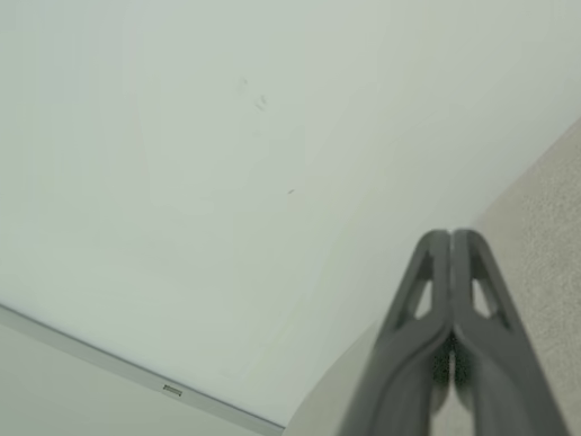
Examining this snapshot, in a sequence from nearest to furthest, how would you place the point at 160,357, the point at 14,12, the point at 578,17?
the point at 578,17, the point at 14,12, the point at 160,357

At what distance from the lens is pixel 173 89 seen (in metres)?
0.749

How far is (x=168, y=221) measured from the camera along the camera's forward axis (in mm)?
900

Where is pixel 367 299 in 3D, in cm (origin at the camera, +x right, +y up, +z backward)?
(11.9, -12.7, -87.1)

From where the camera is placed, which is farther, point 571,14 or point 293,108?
point 293,108

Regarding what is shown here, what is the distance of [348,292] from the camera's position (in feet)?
2.868

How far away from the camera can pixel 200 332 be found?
3.476ft

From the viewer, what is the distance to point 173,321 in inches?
41.71

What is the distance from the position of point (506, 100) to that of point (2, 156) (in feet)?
2.381

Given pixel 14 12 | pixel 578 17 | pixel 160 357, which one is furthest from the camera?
pixel 160 357

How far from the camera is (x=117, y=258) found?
0.992 meters

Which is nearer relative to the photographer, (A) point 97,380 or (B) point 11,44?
(B) point 11,44

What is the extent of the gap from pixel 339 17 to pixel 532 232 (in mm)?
350

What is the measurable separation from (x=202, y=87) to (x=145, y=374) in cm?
69.9

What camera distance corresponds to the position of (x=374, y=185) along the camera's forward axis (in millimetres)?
732

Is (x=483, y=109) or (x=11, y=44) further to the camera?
(x=11, y=44)

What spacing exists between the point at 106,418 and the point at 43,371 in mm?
146

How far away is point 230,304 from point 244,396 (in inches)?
10.79

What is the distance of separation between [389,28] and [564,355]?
1.424 feet

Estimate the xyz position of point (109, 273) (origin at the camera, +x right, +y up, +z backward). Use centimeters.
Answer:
(-28.6, -9.0, -102.1)

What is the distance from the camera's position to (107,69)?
0.766 m

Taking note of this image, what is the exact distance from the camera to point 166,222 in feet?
2.967

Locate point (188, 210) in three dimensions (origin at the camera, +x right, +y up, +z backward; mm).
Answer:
(-140, 12, -871)
